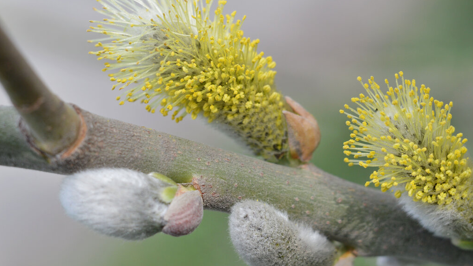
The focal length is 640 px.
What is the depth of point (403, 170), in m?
0.090
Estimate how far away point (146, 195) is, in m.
0.078
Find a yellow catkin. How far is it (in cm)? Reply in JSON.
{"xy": [188, 60], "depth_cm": 9.5}
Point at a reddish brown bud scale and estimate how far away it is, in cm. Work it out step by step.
Pixel: (301, 131)
Endpoints: (291, 98), (307, 160)
Span in the image = √((307 - 291)² + (160 - 98)²) = 64 px
Physical span ≈ 1.0 cm
Depth = focal length × physical span / span in the image = 640 × 1.0 / 64 = 10.0 cm
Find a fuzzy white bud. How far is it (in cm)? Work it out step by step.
Pixel: (116, 201)
Endpoints: (60, 193), (165, 210)
Span in the image = √((165 - 60)² + (210 - 193)²) = 106 px
Physical span ≈ 1.3 cm
Depth = focal length × physical span / span in the image = 640 × 1.3 / 106 = 7.8 cm
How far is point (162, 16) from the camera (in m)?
0.099
